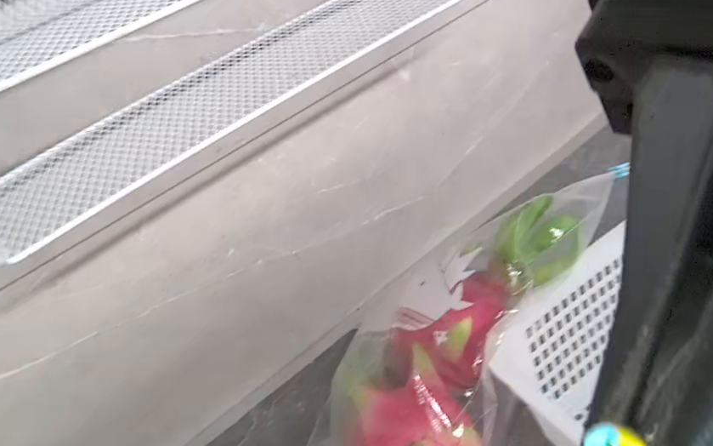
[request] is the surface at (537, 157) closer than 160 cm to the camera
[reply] yes
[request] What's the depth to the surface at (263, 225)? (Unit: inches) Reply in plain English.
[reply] The z-distance from the camera to the surface at (263, 225) is 23 in.
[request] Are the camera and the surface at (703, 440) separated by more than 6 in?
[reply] no
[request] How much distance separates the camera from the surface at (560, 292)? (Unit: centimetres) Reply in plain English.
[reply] The surface at (560, 292) sits 46 cm from the camera.
